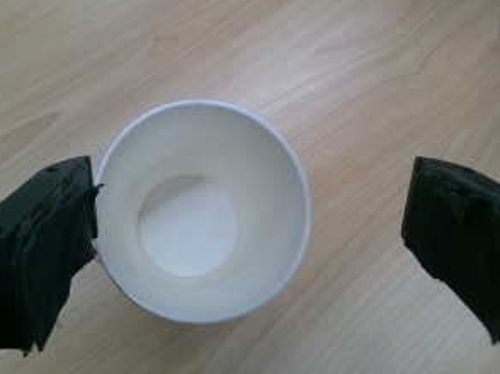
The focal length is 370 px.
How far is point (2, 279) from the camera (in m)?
0.064
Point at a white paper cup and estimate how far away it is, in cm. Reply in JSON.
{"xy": [203, 199], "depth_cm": 20.0}
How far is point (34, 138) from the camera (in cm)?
19.8
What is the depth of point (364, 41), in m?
0.239
